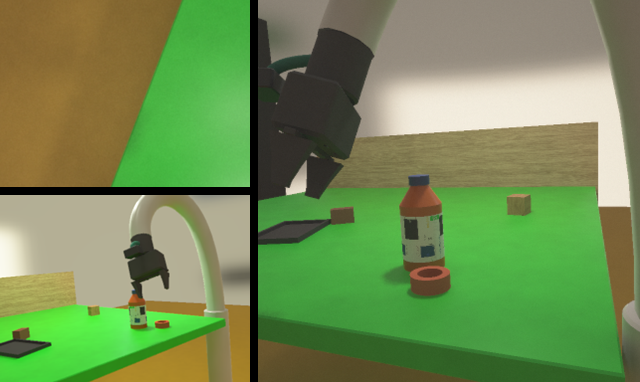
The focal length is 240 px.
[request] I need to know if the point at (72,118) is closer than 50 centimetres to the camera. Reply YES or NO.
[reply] NO.
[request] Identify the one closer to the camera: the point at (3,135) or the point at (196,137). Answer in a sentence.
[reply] When the point at (3,135) and the point at (196,137) are compared by distance to the camera, the closer is the point at (196,137).
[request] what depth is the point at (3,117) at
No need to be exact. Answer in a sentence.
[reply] From the lens, the point at (3,117) is about 114 centimetres away.
